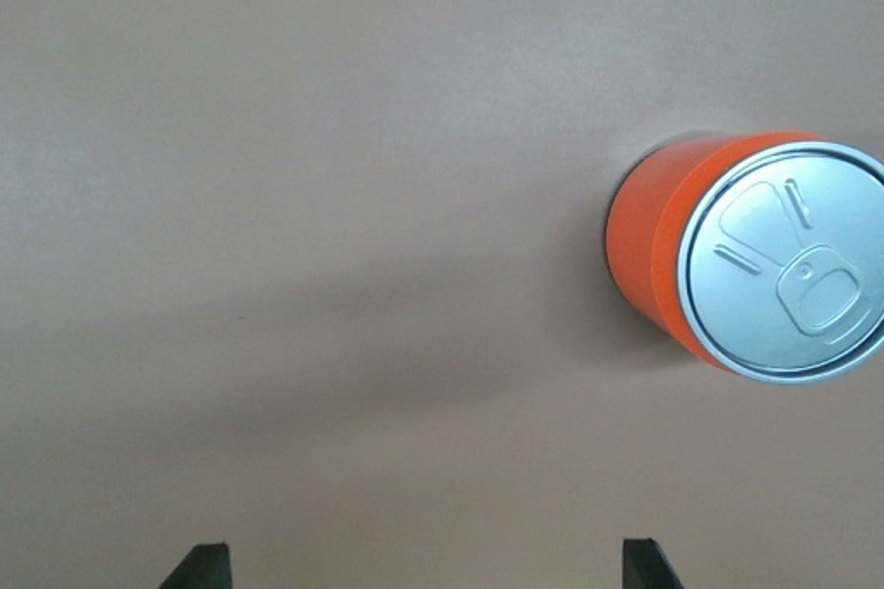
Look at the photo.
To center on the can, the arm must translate right.
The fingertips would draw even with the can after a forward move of 10.9 inches.
